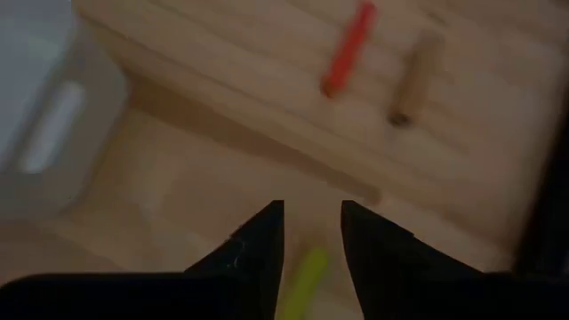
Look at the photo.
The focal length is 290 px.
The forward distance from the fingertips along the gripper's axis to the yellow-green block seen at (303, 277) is 7.2 cm.
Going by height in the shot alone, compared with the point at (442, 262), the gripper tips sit higher.
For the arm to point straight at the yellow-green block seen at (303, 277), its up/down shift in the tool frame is 9.8 cm down.
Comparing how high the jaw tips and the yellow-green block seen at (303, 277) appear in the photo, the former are higher.
